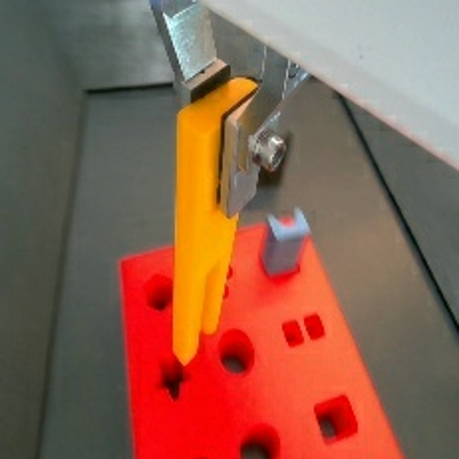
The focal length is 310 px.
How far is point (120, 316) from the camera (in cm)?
38.5
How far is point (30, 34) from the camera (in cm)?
52.4
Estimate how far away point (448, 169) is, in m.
0.437
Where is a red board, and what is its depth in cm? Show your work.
Location: (281, 400)
Edges: (130, 375), (357, 357)
Size in pixels = sqrt((357 - 130)^2 + (375 - 357)^2) = 228 px
True size: about 22.8 cm
Distance = focal length * true size / size in pixels = 310 * 22.8 / 228 = 31.0 cm
